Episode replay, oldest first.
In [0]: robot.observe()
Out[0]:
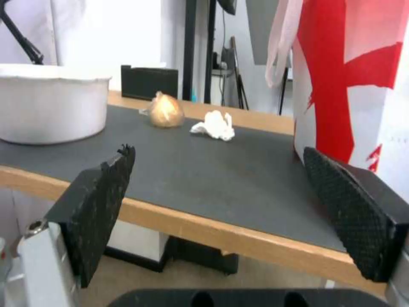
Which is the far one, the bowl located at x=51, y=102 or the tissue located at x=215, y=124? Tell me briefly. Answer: It would be the tissue.
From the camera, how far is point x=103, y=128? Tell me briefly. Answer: Somewhere near 0.483 metres.
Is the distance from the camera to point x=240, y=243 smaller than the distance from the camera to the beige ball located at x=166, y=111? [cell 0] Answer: Yes
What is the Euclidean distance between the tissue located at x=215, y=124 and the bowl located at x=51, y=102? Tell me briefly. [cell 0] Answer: approx 0.328 metres
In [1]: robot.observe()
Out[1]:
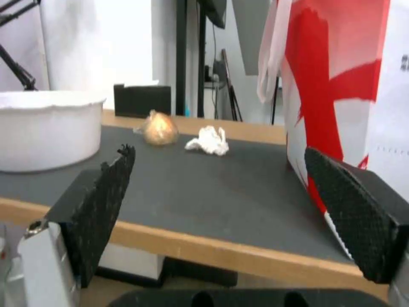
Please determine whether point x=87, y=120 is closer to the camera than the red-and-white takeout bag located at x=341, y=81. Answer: No
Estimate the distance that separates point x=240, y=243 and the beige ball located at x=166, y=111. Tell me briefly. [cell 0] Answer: About 0.357 metres apart.
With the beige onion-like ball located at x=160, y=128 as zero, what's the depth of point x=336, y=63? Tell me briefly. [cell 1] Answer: Just about -0.307 metres.
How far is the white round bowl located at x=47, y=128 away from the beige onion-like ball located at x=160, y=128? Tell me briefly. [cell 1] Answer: Straight line: 0.235 metres.
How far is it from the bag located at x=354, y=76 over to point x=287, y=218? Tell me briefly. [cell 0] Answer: I get 0.138 metres.
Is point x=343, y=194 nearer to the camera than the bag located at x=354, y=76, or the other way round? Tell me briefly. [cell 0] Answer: Point x=343, y=194 is the nearer one.
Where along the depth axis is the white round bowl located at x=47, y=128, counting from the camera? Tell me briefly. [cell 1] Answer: Approximately 0.357 metres.
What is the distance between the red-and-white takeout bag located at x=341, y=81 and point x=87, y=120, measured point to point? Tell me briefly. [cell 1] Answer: Just about 0.424 metres.
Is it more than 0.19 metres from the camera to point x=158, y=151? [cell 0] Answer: Yes
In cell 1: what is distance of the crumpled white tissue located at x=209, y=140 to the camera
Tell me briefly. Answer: Roughly 0.511 metres.
